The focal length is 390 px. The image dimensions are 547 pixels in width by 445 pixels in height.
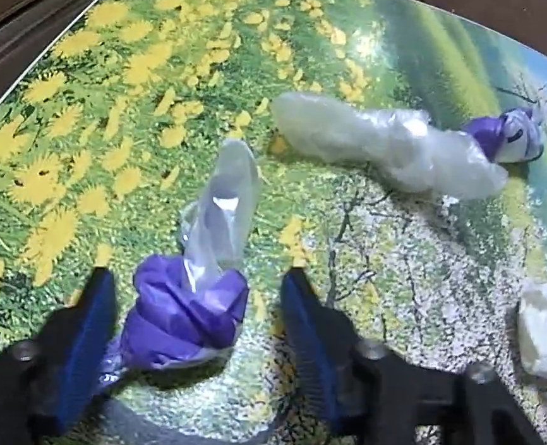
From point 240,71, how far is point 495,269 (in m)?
0.177

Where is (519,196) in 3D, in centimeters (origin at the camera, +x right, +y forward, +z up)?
(15.1, 20.2, 1.0)

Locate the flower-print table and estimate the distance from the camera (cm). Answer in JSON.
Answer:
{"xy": [141, 51], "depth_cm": 21.0}

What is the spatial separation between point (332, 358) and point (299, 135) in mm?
107

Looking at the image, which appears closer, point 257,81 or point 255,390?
point 255,390

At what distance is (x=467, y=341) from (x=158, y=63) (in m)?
0.217

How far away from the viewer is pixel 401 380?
7.6 cm

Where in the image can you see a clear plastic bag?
[382,142]

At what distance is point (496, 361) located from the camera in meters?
0.142

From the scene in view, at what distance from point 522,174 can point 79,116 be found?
0.875 feet

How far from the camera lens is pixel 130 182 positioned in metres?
0.157

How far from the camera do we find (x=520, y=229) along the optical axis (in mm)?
188

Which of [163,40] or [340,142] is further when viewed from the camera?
[163,40]

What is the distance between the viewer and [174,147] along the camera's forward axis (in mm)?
173

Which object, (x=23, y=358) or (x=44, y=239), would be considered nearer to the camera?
(x=23, y=358)

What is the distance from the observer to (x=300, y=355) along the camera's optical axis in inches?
3.91

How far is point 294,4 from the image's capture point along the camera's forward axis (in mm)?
279

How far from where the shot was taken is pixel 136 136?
0.172 metres

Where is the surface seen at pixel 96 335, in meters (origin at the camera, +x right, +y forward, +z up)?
(-0.045, 0.092, -0.031)
